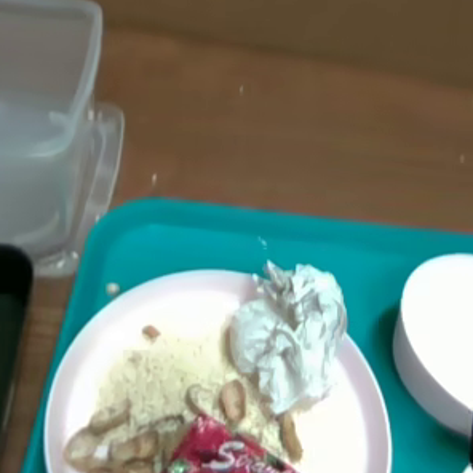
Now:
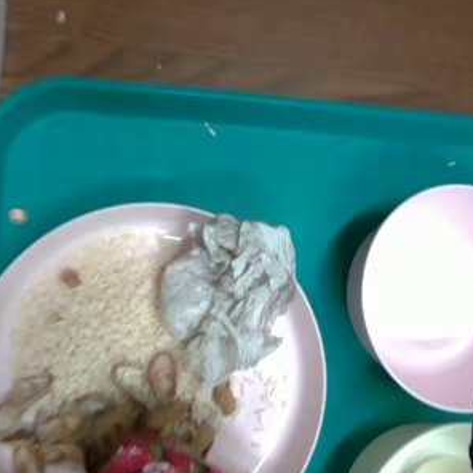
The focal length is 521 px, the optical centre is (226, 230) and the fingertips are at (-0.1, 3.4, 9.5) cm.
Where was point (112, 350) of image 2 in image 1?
[186, 380]
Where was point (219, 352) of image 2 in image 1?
[285, 371]
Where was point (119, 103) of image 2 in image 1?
[193, 219]
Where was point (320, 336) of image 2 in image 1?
[374, 378]
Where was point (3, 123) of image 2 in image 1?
[110, 227]
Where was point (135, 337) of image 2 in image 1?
[206, 374]
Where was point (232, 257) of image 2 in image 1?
[289, 288]
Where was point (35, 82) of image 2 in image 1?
[134, 200]
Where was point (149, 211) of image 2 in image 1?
[218, 278]
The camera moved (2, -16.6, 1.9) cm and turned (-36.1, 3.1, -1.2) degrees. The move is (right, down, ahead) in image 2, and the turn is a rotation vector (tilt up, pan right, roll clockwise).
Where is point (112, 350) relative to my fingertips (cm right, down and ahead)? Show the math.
In image 1: (186, 380)
Lens distortion: small
Corrected for the turn = (186, 380) rotated by (36.1, -3.1, 1.2) degrees = (156, 39)
Disparity in y = 39 - 350 = -311 px
Pixels from centre = 39 - 230 = -191 px
Depth = (focal length × move down - pixels from centre × move ahead) / disparity = (521 × (-16.6) - (-191) × 1.9) / (-311) = (-8648.6 - (-362.9)) / (-311) = -8285.7 / (-311) = 26.6 cm
Right of the camera = (x - centre x) × depth / focal length = (112 - 226) × 26.6 / 521 = -5.8 cm
Down from the camera = (y - centre y) × depth / focal length = (350 - 230) × 26.6 / 521 = 6.1 cm
Offset = (right, down, depth) - fingertips = (-5.8, 6.1, 26.6) - (-0.1, 3.4, 9.5) = (-5.7, 2.7, 17.1) cm
Between the fingers? no
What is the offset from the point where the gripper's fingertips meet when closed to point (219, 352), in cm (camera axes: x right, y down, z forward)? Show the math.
In image 1: (285, 371)
Lens distortion: small
Corrected for the turn = (285, 371) rotated by (36.1, -3.1, 1.2) degrees = (258, 32)
Disparity in y = 32 - 352 = -320 px
Pixels from centre = 32 - 230 = -198 px
Depth = (focal length × move down - pixels from centre × move ahead) / disparity = (521 × (-16.6) - (-198) × 1.9) / (-320) = (-8648.6 - (-376.2)) / (-320) = -8272.4 / (-320) = 25.9 cm
Right of the camera = (x - centre x) × depth / focal length = (219 - 226) × 25.9 / 521 = -0.3 cm
Down from the camera = (y - centre y) × depth / focal length = (352 - 230) × 25.9 / 521 = 6.1 cm
Offset = (right, down, depth) - fingertips = (-0.3, 6.1, 25.9) - (-0.1, 3.4, 9.5) = (-0.2, 2.7, 16.4) cm
Between the fingers? no
